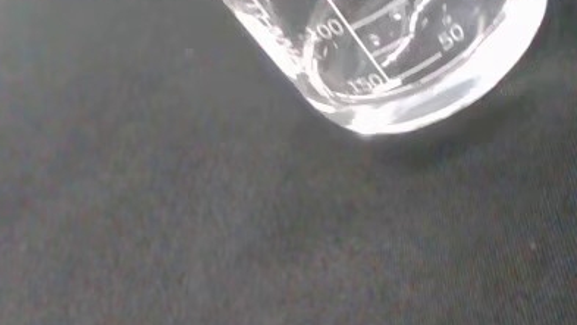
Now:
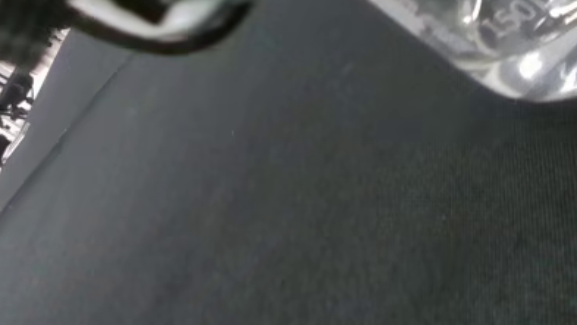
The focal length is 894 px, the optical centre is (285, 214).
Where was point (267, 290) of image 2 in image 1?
[125, 218]
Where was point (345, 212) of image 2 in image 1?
[199, 167]
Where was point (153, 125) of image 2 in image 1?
out of view
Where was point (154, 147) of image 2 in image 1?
out of view
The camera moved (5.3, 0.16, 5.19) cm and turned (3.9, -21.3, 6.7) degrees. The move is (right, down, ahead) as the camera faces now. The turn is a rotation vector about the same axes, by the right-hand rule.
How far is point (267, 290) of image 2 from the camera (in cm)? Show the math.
Match in image 1: (125, 218)
Lens distortion: small
Corrected for the turn = (125, 218) rotated by (-3.9, 21.3, -6.7) degrees = (466, 279)
Shift in x = 466 − 267 = 199 px
Pixels from centre = 466 − 285 = 181 px
Depth = (focal length × move right − pixels from centre × move ahead) / shift = (894 × 5.3 − 181 × 5.19) / 199 = (4738.2 − 939.39) / 199 = 3798.81 / 199 = 19.1 cm
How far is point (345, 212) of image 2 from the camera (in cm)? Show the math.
Match in image 1: (199, 167)
Lens distortion: small
Corrected for the turn = (199, 167) rotated by (-3.9, 21.3, -6.7) degrees = (536, 219)
Shift in x = 536 − 345 = 191 px
Pixels from centre = 536 − 285 = 251 px
Depth = (focal length × move right − pixels from centre × move ahead) / shift = (894 × 5.3 − 251 × 5.19) / 191 = (4738.2 − 1302.69) / 191 = 3435.51 / 191 = 18.0 cm
